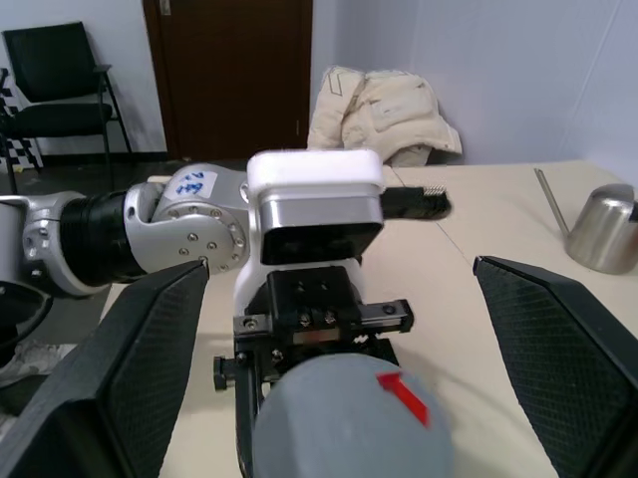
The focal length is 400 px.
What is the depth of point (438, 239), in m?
0.526
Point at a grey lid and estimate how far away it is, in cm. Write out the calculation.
Position in the image: (329, 423)
Edge pixels: (258, 416), (444, 416)
Size in pixels = 444 - 258 = 186 px
True size: about 4.9 cm
Distance = focal length * true size / size in pixels = 400 * 4.9 / 186 = 10.5 cm
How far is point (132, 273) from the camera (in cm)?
23.9
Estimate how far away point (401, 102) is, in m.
1.116
